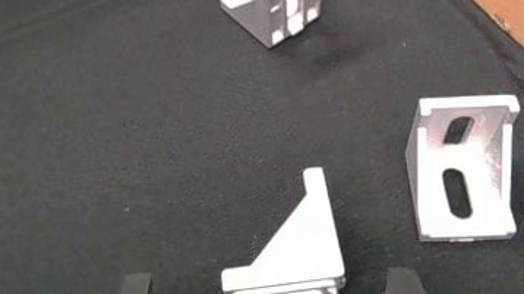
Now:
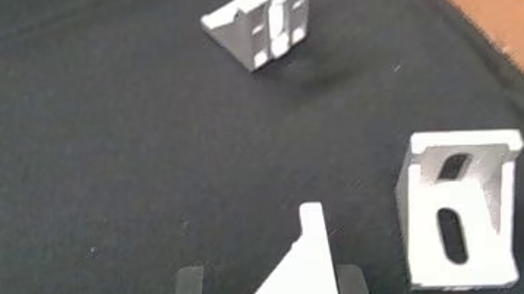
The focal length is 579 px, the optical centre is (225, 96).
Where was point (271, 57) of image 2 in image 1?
[287, 35]
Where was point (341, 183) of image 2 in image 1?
[355, 148]
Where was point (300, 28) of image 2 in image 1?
[314, 8]
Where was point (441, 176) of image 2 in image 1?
[446, 140]
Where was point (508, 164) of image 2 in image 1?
[507, 126]
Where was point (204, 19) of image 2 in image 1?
[223, 1]
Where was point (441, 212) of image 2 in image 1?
[446, 172]
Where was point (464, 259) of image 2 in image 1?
[468, 214]
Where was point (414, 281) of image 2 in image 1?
[423, 233]
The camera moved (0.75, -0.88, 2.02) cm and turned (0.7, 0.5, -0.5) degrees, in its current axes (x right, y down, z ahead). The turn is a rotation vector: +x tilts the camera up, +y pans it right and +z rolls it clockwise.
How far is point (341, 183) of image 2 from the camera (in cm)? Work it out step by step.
Same point in image 1: (355, 148)
Lens distortion: small
Without the rotation = (355, 148) rotated by (-0.7, -0.5, 0.5) degrees = (349, 156)
Shift in y = 156 - 183 = -27 px
Pixels from centre = 156 - 96 = 60 px
Depth = (focal length · move down - pixels from centre · move ahead) / shift = (579 · (-0.88) - 60 · 2.02) / (-27) = (-509.52 - 121.2) / (-27) = -630.72 / (-27) = 23.4 cm
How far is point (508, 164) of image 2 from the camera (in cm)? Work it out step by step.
Same point in image 1: (507, 126)
Lens distortion: small
Without the rotation = (507, 126) rotated by (-0.7, -0.5, 0.5) degrees = (501, 135)
Shift in y = 135 - 164 = -29 px
Pixels from centre = 135 - 96 = 39 px
Depth = (focal length · move down - pixels from centre · move ahead) / shift = (579 · (-0.88) - 39 · 2.02) / (-29) = (-509.52 - 78.78) / (-29) = -588.3 / (-29) = 20.3 cm
